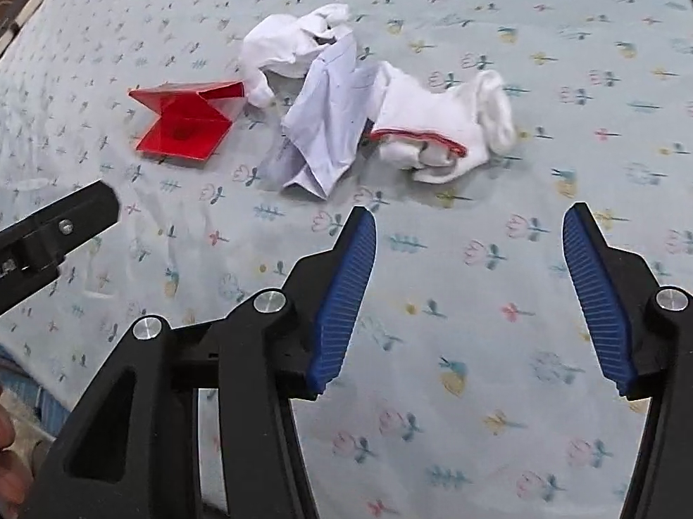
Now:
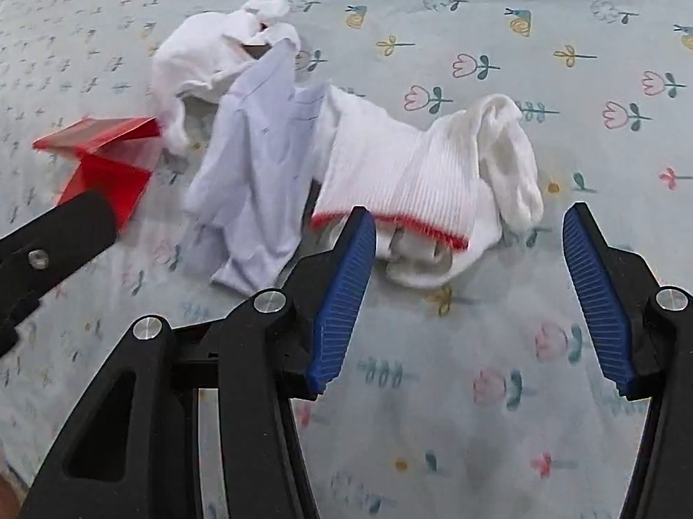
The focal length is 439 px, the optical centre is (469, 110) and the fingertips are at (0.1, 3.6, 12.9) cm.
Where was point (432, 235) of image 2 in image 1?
[446, 144]
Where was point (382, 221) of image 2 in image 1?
[414, 137]
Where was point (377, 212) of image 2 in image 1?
[412, 132]
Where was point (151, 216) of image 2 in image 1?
[231, 149]
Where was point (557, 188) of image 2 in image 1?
[526, 135]
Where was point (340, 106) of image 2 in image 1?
[390, 74]
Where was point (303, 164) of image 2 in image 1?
[358, 114]
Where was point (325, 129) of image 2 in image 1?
[379, 87]
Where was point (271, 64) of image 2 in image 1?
[342, 47]
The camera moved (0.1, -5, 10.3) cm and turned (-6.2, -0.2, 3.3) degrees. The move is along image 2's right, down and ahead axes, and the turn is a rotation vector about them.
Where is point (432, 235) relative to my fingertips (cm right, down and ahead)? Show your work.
In image 1: (446, 144)
Lens distortion: small
With the camera's turn undone = (446, 144) rotated by (6.2, 0.2, -3.3) degrees = (448, 98)
Parallax in y = 98 - 235 = -137 px
Pixels from centre = 98 - 110 = -12 px
Depth = (focal length * move down - pixels from centre * move ahead) / parallax = (439 * (-5) - (-12) * 10.3) / (-137) = (-2195 - (-123.6)) / (-137) = -2071.4 / (-137) = 15.1 cm
Right of the camera ≈ -1.3 cm
Down from the camera ≈ 4.5 cm
From the fingertips = (right, down, depth) - fingertips = (-1.3, 4.5, 15.1) - (0.1, 3.6, 12.9) = (-1.4, 0.9, 2.2) cm
Is that point where the fingertips would close? no
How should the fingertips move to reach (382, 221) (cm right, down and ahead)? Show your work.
In image 1: (414, 137)
Lens distortion: small
With the camera's turn undone = (414, 137) rotated by (6.2, 0.2, -3.3) degrees = (416, 93)
Parallax in y = 93 - 221 = -128 px
Pixels from centre = 93 - 110 = -17 px
Depth = (focal length * move down - pixels from centre * move ahead) / parallax = (439 * (-5) - (-17) * 10.3) / (-128) = (-2195 - (-175.1)) / (-128) = -2019.9 / (-128) = 15.8 cm
Right of the camera ≈ -3.3 cm
Down from the camera ≈ 4.2 cm
From the fingertips = (right, down, depth) - fingertips = (-3.3, 4.2, 15.8) - (0.1, 3.6, 12.9) = (-3.4, 0.6, 2.9) cm
Is that point where the fingertips would close? no
